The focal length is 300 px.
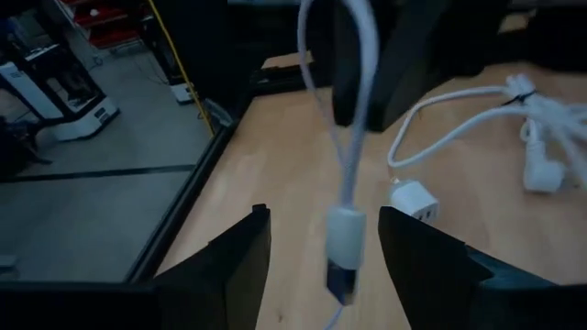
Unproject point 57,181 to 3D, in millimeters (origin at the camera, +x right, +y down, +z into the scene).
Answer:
(-1933, 115, 2382)

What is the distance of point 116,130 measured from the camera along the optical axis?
2.823 meters

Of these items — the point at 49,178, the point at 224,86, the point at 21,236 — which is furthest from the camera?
the point at 49,178

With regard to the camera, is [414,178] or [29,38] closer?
[414,178]

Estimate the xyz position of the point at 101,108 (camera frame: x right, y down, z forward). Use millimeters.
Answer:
(-1957, -597, 2963)

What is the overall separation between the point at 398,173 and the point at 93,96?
3472mm

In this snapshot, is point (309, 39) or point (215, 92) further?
point (215, 92)

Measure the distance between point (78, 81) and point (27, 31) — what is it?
0.500 m

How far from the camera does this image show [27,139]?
9.327 feet

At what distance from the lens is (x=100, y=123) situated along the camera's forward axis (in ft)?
9.679

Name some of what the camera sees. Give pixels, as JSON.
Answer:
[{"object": "thin white cable", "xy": [346, 234]}]

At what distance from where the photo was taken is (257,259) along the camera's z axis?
8.1 cm

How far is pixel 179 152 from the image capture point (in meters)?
2.239

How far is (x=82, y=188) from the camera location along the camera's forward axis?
2.216 metres

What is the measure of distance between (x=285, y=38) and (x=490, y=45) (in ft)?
0.338

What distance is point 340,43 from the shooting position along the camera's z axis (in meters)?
0.096

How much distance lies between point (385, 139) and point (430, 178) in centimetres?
9.0

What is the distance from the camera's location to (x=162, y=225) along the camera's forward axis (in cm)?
36.6
